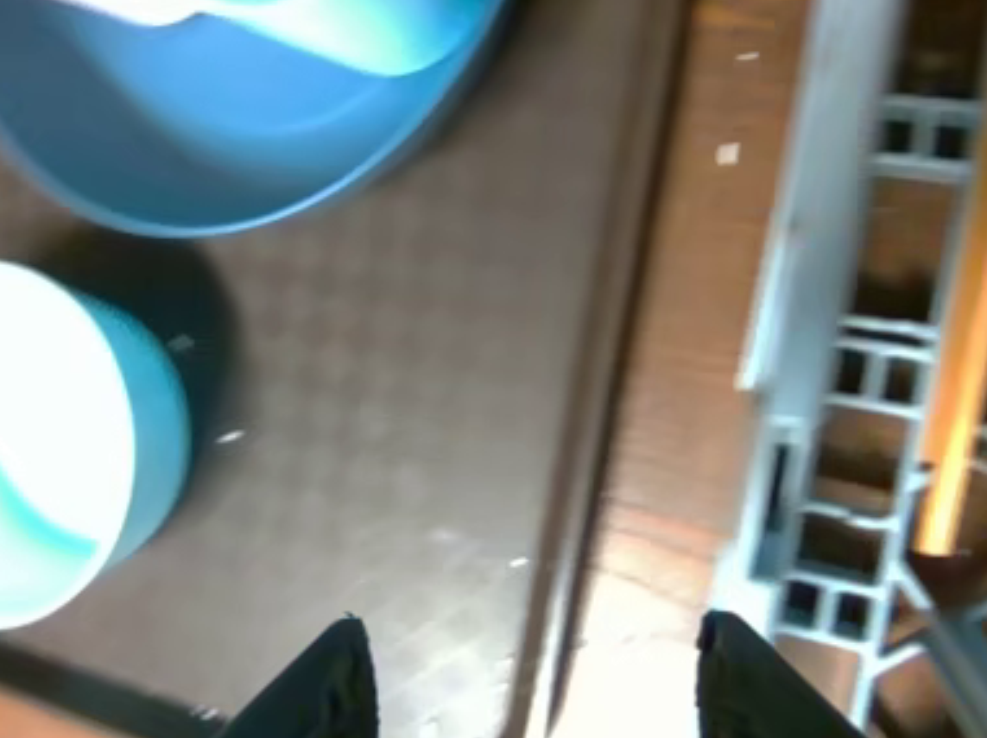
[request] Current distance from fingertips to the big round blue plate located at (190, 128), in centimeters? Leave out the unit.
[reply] 26.3
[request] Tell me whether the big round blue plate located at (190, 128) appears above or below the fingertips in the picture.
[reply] above
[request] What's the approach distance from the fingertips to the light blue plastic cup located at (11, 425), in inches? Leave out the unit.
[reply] 8.5
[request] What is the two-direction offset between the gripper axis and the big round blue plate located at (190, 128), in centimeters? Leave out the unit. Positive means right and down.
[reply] -11.8, -2.9
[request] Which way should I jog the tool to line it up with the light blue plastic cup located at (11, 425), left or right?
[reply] left
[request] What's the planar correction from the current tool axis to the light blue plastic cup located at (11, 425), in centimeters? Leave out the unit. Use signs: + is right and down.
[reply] -19.9, 8.0
